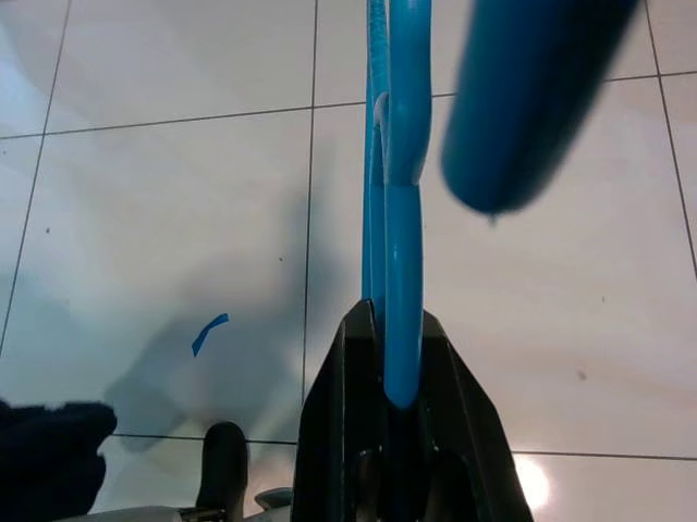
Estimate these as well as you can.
Taking depth into account, pixel (389,402) and pixel (306,106) are 84.2 cm apart.
Taking depth into account, pixel (674,495) and pixel (243,191) are 80.7 cm apart.
Taking depth into account, pixel (286,405) and pixel (37,85) are 89.1 cm apart.
Relative to the camera, pixel (268,392) sits at a depth of 71.7 cm.
